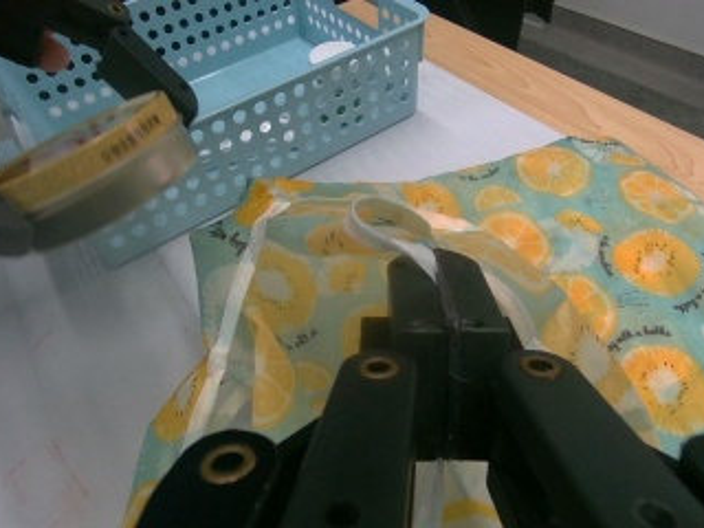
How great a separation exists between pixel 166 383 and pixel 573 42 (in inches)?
71.65

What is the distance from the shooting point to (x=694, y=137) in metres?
0.373

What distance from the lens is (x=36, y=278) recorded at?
13.59 inches

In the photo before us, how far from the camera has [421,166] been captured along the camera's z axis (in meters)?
0.368

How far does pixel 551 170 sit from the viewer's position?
13.05 inches

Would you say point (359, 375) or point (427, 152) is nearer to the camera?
point (359, 375)

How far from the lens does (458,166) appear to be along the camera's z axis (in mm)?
364

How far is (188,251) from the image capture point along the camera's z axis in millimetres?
341

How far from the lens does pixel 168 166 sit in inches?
6.11

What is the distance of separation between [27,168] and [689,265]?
0.327 m

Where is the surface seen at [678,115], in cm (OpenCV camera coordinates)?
(95.4, -43.4, 131.9)

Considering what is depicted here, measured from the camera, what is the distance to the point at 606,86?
145.1 centimetres

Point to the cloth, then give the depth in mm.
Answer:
(625, 240), 288 mm

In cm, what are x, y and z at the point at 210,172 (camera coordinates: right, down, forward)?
(-9.5, -6.2, 33.1)

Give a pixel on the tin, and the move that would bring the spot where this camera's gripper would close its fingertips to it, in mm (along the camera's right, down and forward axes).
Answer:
(86, 166), offset (-91, -34, 28)

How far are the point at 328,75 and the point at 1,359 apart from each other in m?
0.273

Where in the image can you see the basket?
(284, 75)

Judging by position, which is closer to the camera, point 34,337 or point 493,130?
point 34,337

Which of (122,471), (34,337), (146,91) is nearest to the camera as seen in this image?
(146,91)

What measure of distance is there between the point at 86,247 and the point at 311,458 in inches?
14.04
